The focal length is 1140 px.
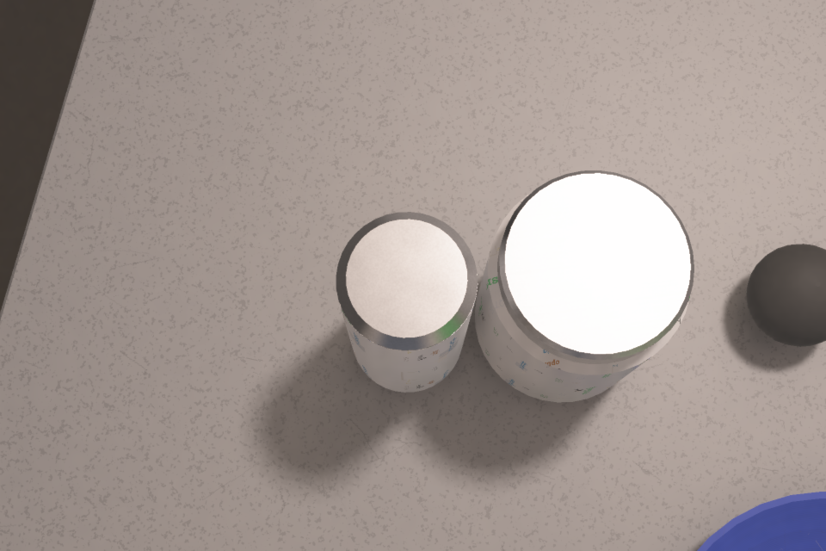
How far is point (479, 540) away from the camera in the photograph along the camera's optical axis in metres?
0.531

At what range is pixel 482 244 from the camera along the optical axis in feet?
1.846

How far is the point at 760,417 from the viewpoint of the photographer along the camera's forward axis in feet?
1.785

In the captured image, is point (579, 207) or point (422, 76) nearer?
point (579, 207)

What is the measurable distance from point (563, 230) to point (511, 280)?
28mm

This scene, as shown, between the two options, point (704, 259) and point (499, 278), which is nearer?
point (499, 278)

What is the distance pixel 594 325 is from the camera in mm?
432

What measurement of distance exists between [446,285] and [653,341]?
8.2cm

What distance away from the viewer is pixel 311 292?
55.7 cm

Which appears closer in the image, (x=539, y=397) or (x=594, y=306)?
(x=594, y=306)

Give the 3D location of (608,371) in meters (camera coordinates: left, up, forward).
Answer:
(-0.077, -0.038, 0.448)

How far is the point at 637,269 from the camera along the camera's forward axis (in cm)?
43.7

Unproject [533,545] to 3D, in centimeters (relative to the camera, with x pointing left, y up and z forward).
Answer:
(-5.6, -12.6, 53.1)

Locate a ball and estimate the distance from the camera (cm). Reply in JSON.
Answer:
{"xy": [790, 294], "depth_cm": 51.2}

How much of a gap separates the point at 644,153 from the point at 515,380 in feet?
0.459

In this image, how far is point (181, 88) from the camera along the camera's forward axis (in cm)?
58.1

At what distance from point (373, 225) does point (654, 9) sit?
24.6 centimetres

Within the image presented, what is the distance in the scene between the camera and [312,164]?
0.572 m
